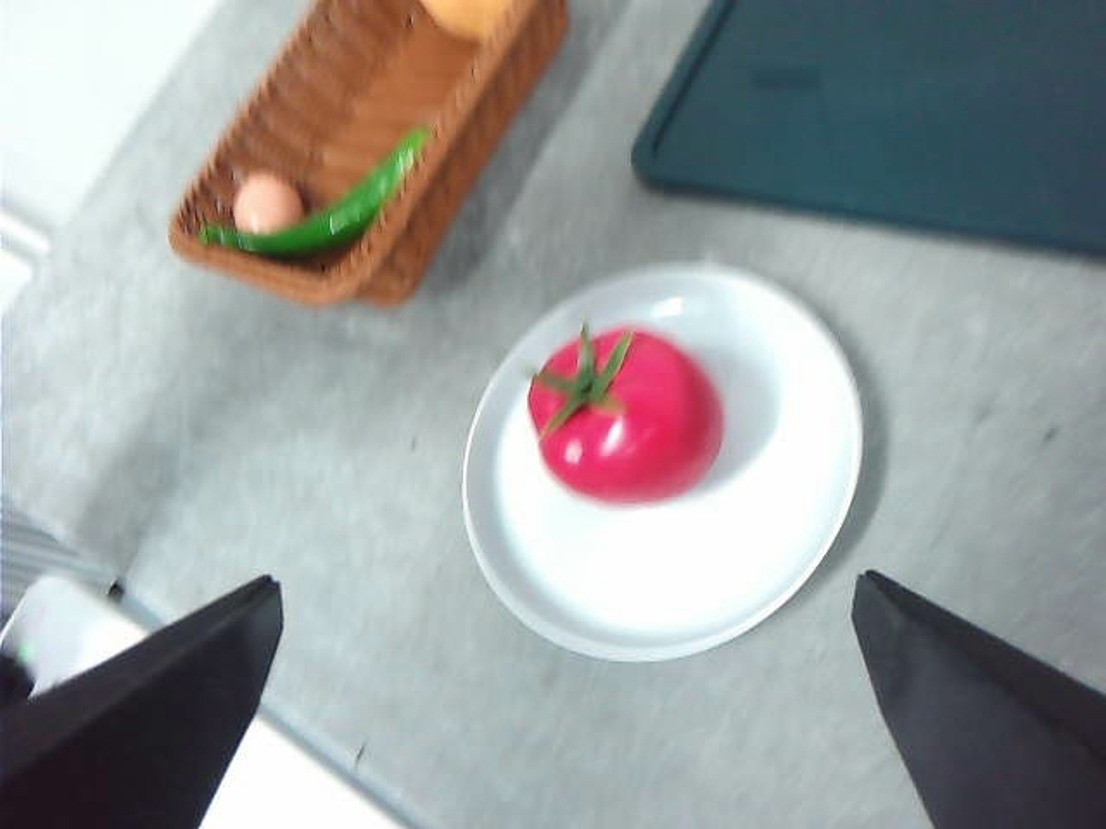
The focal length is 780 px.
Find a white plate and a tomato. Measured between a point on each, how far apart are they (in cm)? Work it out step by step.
White plate: at (662, 579), depth ≈ 33.6 cm
Tomato: at (624, 406), depth ≈ 30.7 cm
Gap in the image plane ≈ 7.7 cm
Depth gap = 33.6 - 30.7 = 2.9 cm
Distance = √(gap in the image plane² + depth gap²) = √(7.7² + 2.9²) = 8.2 cm
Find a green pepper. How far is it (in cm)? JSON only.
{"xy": [336, 225], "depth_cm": 48.4}
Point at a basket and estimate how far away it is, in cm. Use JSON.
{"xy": [367, 69], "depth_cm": 57.8}
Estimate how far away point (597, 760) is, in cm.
32.1
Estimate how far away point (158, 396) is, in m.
0.550
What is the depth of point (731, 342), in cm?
36.5
